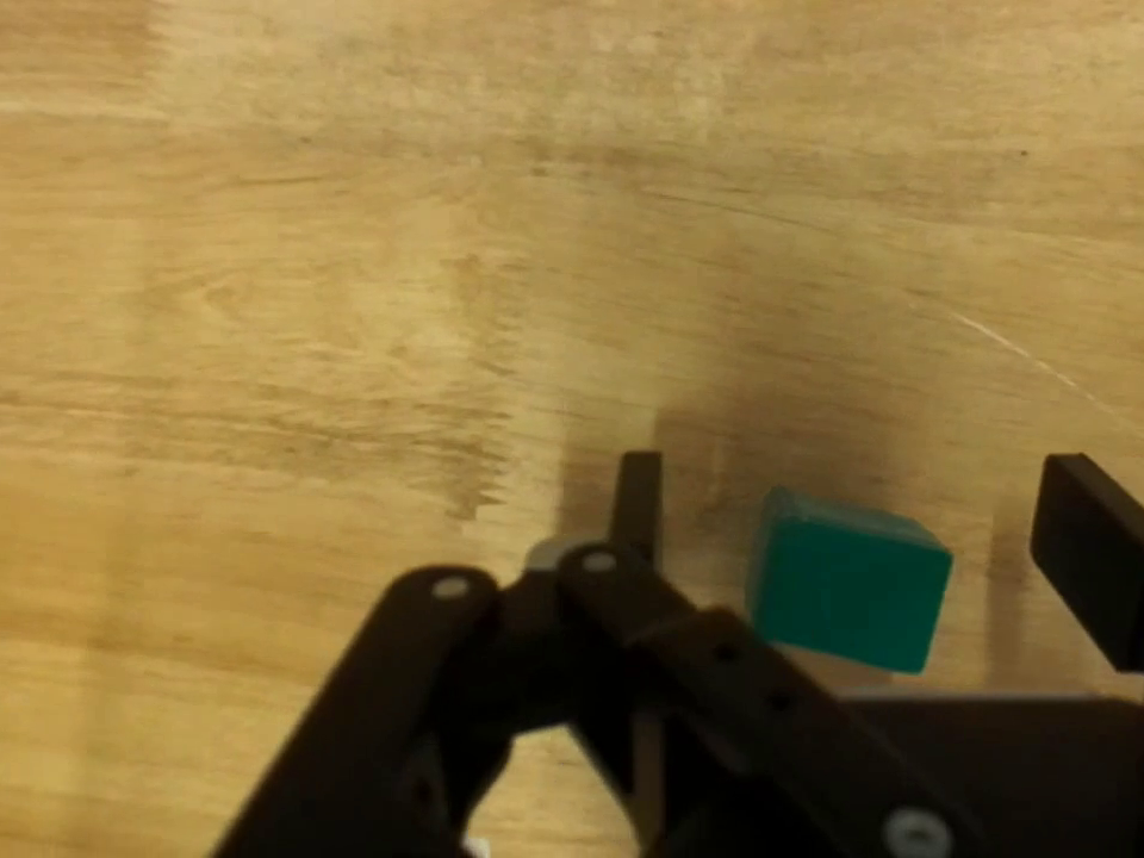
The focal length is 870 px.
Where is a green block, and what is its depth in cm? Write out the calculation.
Location: (852, 583)
Edges: (753, 559), (941, 604)
Apparent span = sqrt((941 - 753)**2 + (604 - 559)**2) = 193 px
Actual span ~ 3.6 cm
Distance = focal length * actual span / apparent span = 870 * 3.6 / 193 = 16.2 cm
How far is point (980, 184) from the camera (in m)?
0.185
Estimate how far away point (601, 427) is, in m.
0.193
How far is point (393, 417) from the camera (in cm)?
19.5
